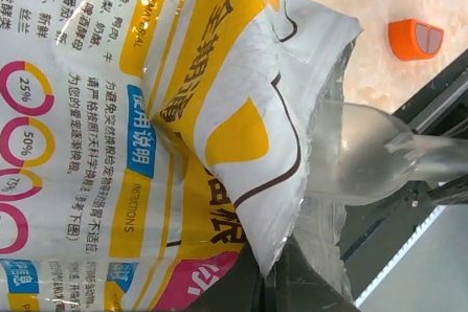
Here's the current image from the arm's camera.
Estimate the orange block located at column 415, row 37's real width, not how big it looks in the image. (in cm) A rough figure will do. 4 centimetres
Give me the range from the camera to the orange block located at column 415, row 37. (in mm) 497 millimetres
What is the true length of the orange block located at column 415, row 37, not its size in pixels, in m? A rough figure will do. 0.07 metres
